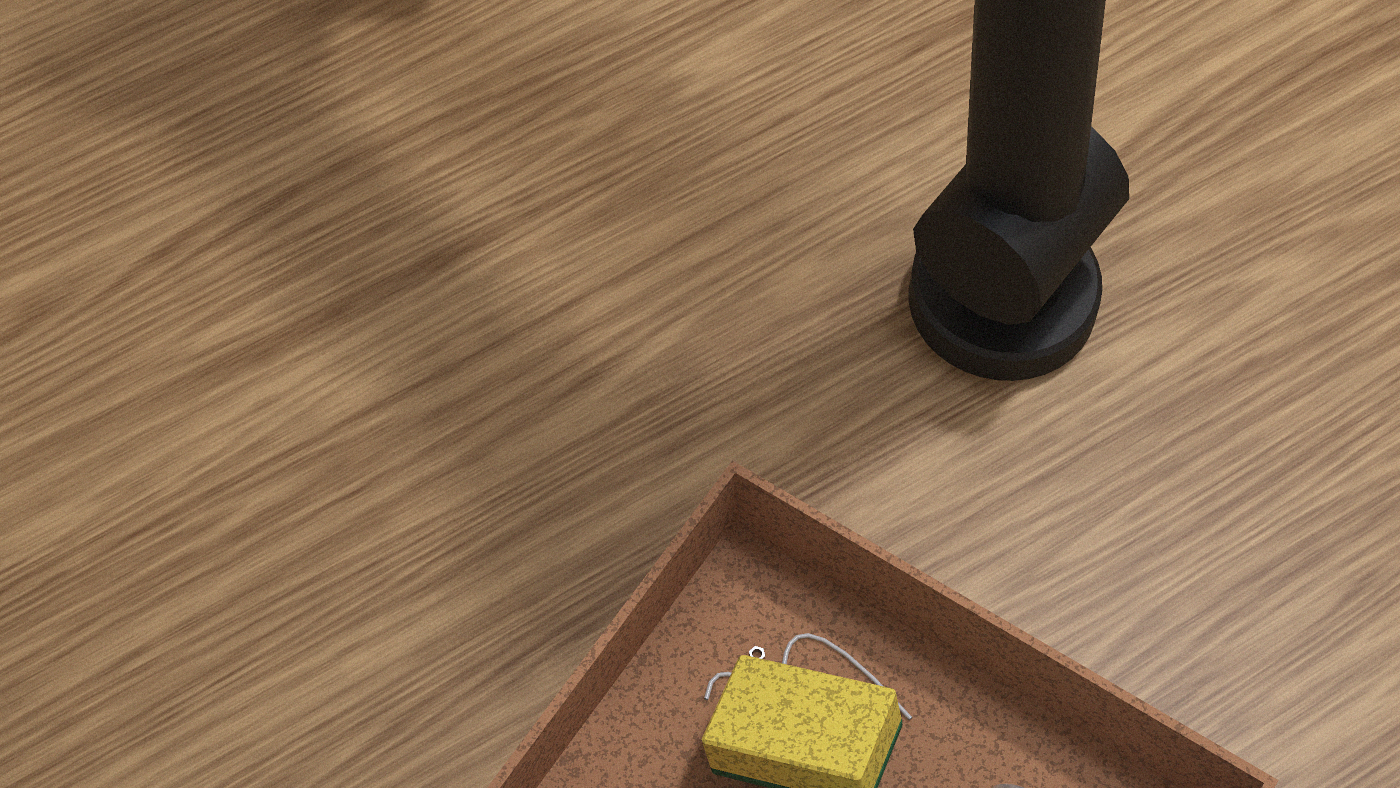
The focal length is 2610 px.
Where along the depth axis is the sponge near (801, 728), counting from the camera in m? -> Approximately 1.61 m
Please tell me the depth of pixel (918, 105) as seen from the camera. Give it in m. -> Approximately 1.94 m
Estimate how far from the lens pixel (1005, 97) is. Give it in m. -> Approximately 1.61 m
the depth at pixel (1125, 570) in m? -> Approximately 1.75 m
Tell me if pixel (965, 97) is farther away than pixel (866, 727). Reply YES or NO. -> YES
